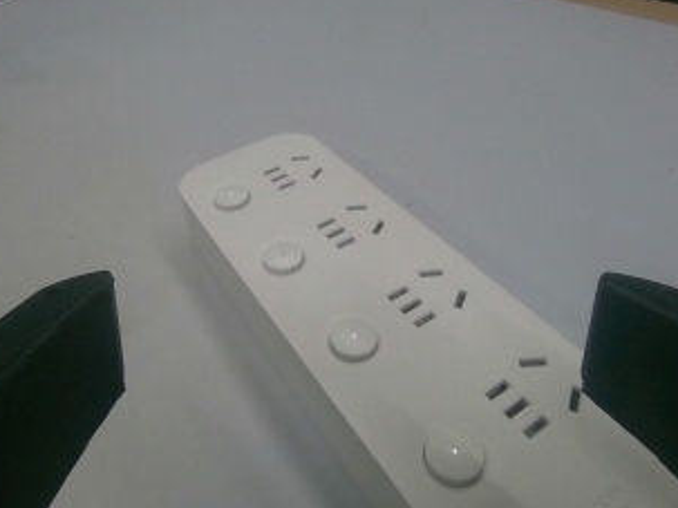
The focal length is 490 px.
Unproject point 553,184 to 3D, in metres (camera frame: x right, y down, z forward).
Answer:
(0.104, -0.034, 0.247)

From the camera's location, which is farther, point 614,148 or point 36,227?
point 614,148

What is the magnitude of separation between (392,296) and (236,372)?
0.07m

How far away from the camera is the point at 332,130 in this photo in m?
0.29

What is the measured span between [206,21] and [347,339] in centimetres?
38.1

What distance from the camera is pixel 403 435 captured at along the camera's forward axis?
12.4cm

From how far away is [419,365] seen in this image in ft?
0.45

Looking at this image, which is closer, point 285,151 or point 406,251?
point 406,251

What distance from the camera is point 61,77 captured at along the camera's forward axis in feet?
1.16

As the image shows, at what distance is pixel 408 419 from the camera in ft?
0.42

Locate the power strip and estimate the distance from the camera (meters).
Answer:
[383, 325], 0.148 meters

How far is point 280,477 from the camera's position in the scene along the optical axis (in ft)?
0.49

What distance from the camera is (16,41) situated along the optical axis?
405mm

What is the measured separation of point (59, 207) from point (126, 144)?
2.41 inches

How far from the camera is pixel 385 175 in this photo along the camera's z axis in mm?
255

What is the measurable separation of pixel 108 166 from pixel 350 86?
0.534 ft

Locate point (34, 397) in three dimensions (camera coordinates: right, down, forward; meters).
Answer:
(-0.041, 0.019, 0.062)

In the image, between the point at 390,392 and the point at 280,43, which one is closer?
the point at 390,392
